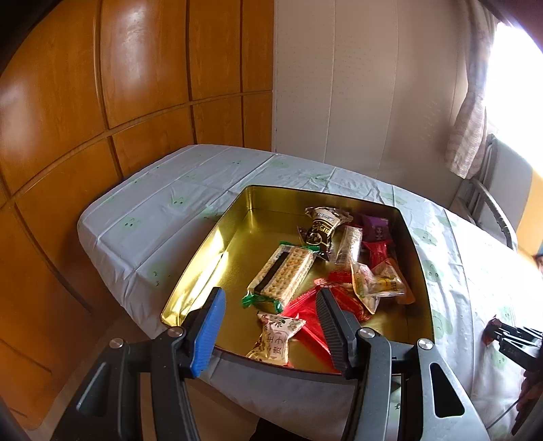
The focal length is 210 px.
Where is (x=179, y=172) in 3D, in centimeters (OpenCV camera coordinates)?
(-25.4, -18.1, 52.6)

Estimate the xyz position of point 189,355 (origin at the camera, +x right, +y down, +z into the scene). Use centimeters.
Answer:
(-3.0, 4.4, 6.5)

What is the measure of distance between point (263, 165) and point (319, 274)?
1.210 feet

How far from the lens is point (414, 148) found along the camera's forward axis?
39.17 inches

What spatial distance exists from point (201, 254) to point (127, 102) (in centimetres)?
62.7

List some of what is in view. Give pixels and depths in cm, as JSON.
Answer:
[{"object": "dark packet", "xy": [321, 227], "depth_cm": 29.4}, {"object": "floral white packet", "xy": [275, 339], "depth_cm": 17.9}, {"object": "open tin box", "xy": [234, 234], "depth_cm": 33.4}, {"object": "cracker packet", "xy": [285, 275], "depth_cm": 24.0}]

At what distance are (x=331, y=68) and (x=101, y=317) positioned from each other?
5.827 ft

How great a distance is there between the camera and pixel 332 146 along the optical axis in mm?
1286

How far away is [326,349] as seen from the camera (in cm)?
18.6

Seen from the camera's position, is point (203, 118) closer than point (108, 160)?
No

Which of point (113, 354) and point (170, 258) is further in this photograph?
point (170, 258)

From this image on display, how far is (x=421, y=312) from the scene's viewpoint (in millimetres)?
181

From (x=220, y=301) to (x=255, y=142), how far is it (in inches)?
52.66

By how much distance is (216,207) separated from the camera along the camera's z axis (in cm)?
39.2

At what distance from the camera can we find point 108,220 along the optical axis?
0.369 metres

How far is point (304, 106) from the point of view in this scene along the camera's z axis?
118.7 centimetres

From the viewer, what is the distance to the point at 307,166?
0.533 meters

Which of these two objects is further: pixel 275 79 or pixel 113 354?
pixel 275 79
